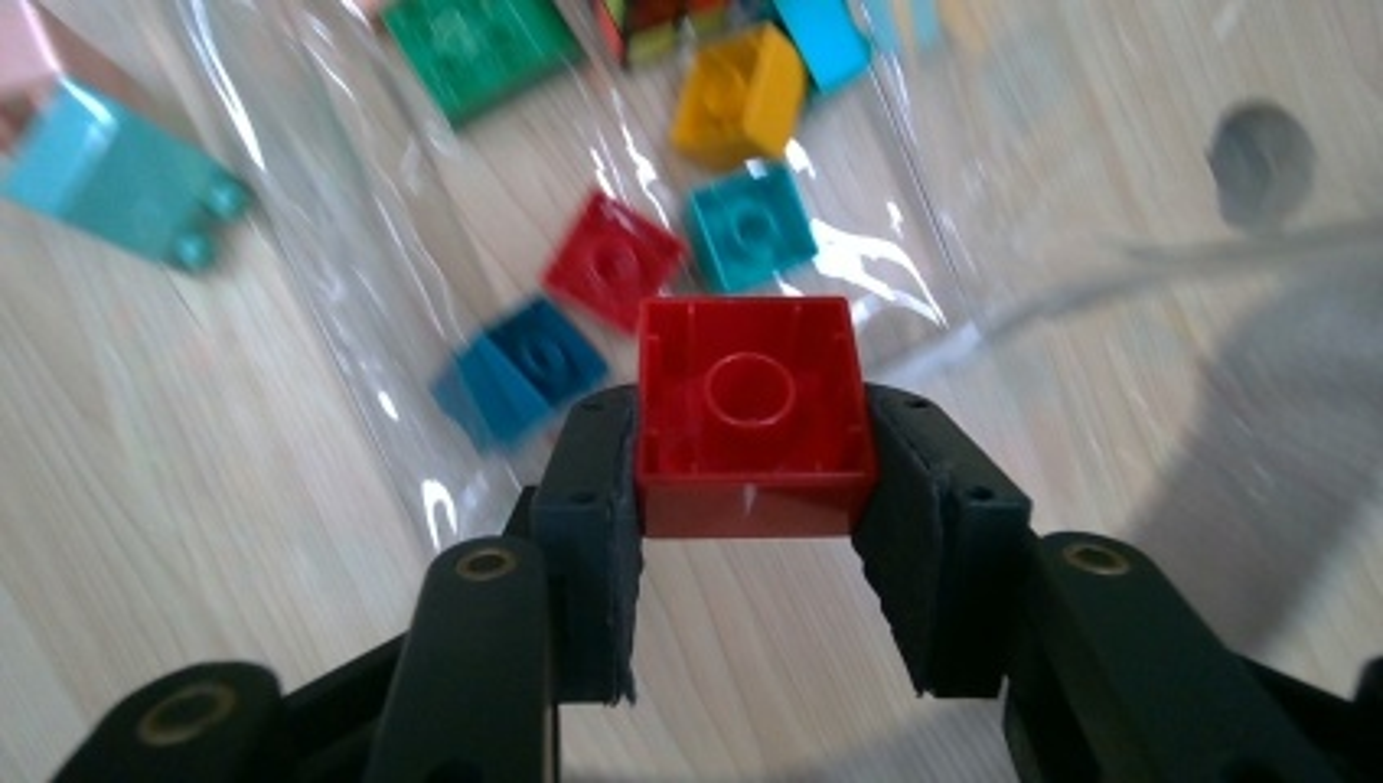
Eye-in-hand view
(1) Treated as a south-up map, would the red block at (x=790, y=458) lie to the north of the pink block at (x=44, y=53)?
A. no B. yes
Solution: B
(2) Rotate this picture by 180°. Which side is the blue brick at (x=530, y=367) on relative to the teal block at (x=109, y=174), right or left?
A. right B. left
Solution: B
(3) If every pixel's x is replaced by the image width minus x, which side of the blue brick at (x=530, y=367) does the teal block at (x=109, y=174) land on, left or right?
A. right B. left
Solution: A
